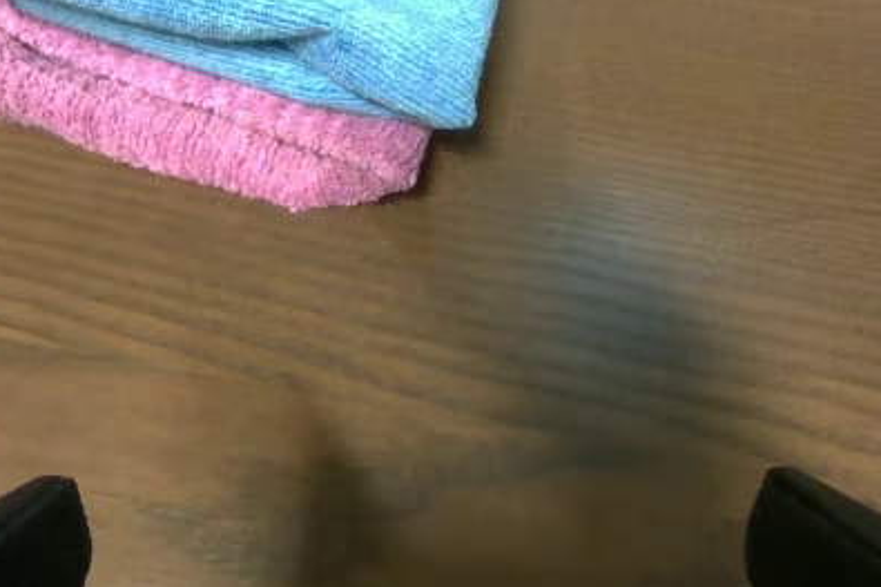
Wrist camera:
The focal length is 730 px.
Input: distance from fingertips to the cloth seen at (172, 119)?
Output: About 15.6 centimetres straight-line.
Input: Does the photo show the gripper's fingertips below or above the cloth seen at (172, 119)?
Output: In the photo, the gripper's fingertips are below the cloth seen at (172, 119).
